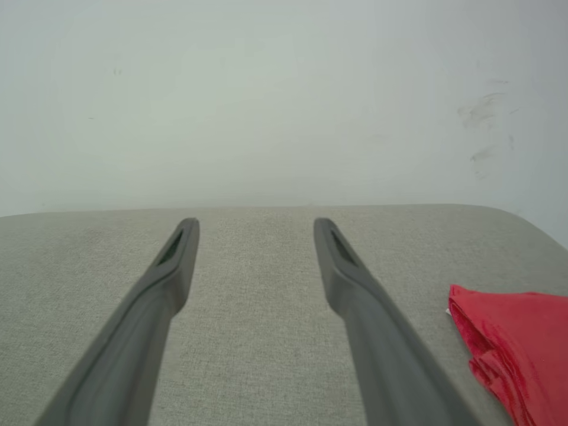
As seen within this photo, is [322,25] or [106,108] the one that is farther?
[106,108]

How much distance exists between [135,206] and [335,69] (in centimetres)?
59.5

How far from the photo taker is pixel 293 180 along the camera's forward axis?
2.256ft

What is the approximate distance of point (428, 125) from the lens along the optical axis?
0.61 meters

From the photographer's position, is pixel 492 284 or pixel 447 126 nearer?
pixel 492 284

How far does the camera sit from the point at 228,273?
1.159 feet

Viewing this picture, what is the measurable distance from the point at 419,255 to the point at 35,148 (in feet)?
2.98

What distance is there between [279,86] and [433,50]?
29.0 centimetres

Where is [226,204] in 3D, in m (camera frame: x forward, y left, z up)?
(0.729, 0.148, 0.022)

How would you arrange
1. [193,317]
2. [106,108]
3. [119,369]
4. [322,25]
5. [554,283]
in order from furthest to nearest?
[106,108] > [322,25] > [554,283] > [193,317] > [119,369]

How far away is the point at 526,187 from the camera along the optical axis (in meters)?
0.67

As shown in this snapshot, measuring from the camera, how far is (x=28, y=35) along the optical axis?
550 millimetres

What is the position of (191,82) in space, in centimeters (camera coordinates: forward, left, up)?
(58.7, 19.5, 27.6)

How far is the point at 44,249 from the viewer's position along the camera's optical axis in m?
0.42

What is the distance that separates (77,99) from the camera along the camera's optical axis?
0.61 meters

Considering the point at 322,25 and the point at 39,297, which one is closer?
the point at 39,297

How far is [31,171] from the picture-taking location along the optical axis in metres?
0.72

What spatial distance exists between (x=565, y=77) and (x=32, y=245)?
100.0cm

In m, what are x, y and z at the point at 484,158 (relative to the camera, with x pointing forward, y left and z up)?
(0.643, -0.421, 0.114)

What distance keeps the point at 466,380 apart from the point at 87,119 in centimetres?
81.4

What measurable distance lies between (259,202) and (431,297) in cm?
47.1

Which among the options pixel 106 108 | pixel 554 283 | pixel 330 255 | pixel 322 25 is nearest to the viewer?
pixel 330 255

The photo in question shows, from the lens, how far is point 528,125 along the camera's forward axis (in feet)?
1.99
